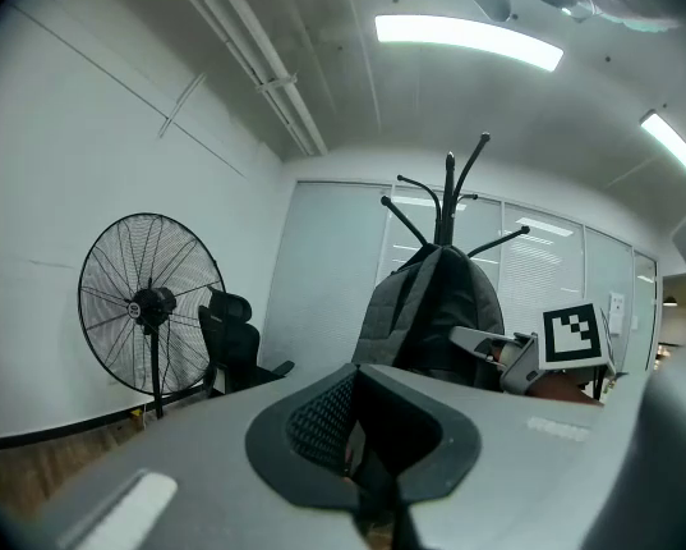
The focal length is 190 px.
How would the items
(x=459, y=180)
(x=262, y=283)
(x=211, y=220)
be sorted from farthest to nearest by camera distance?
(x=262, y=283), (x=211, y=220), (x=459, y=180)

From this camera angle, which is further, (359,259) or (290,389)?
(359,259)

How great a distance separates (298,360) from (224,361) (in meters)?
0.901

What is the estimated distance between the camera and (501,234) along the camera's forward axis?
56.83 inches

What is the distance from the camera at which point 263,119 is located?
64.38 inches

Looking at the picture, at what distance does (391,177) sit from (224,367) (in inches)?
81.86

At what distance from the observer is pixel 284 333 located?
1874 mm

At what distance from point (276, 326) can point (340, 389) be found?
2.001m

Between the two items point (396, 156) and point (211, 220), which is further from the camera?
point (396, 156)

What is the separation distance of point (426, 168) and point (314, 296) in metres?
1.672

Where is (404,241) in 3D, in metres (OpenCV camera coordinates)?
(0.551, -0.307, 1.668)

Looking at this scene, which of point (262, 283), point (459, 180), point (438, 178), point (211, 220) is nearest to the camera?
point (459, 180)

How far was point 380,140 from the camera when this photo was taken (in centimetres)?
181.6

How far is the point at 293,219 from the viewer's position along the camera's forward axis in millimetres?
1990

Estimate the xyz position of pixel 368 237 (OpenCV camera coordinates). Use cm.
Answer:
(23.6, -35.2, 175.8)

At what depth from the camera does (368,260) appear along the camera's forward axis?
1.735 m

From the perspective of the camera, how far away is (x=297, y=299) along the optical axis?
6.153ft

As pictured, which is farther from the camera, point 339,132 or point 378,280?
point 339,132

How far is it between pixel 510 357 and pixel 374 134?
235.7 cm

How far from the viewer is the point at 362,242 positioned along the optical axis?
5.805ft

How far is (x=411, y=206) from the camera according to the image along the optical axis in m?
1.682

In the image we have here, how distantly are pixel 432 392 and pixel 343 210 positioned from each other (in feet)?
6.277

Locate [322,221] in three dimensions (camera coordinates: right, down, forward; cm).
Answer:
(-20.8, -53.5, 189.7)
